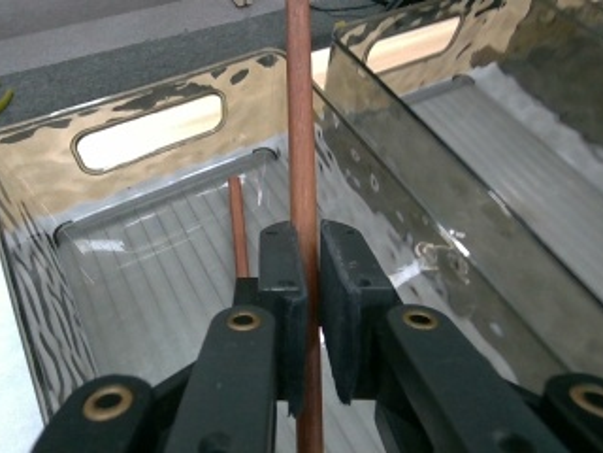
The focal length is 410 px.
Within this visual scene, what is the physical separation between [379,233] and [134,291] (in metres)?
0.13

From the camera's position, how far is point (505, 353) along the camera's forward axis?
0.16 meters

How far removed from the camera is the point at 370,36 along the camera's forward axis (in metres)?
0.25

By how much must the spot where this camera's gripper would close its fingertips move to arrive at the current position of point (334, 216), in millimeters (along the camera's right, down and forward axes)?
(17, -14, 127)

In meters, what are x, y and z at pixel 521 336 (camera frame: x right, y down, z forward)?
(0.079, 0.040, 0.153)

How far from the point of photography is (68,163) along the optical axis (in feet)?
0.67

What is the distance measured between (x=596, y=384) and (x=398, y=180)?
0.13 m

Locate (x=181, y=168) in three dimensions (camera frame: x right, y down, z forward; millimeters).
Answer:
(-76, -36, 253)

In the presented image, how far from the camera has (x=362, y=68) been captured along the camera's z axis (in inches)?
8.66

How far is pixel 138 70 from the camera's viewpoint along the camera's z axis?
133.3 cm

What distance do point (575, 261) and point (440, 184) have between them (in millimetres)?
120

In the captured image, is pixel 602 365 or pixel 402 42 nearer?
pixel 602 365

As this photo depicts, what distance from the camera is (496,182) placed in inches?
11.32

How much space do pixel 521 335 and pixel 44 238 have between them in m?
0.22

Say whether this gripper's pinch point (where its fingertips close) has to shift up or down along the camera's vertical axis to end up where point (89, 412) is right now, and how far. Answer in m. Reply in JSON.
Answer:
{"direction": "down", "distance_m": 0.017}

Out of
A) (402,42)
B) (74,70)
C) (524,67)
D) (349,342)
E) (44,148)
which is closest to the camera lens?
(349,342)

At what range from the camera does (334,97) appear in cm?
25.5

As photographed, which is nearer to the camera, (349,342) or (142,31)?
(349,342)

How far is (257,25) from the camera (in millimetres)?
1553

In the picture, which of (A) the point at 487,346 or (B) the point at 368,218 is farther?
(B) the point at 368,218

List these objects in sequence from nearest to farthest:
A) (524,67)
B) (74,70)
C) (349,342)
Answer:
1. (349,342)
2. (524,67)
3. (74,70)

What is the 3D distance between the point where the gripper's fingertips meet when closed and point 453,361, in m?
0.06

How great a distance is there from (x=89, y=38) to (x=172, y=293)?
155.2cm

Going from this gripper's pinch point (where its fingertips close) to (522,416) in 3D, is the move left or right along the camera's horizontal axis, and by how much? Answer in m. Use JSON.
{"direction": "right", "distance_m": 0.025}

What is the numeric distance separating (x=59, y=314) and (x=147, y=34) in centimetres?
154.6

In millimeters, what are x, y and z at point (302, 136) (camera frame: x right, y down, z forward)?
(0, -22, 99)

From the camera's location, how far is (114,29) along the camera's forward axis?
1452 millimetres
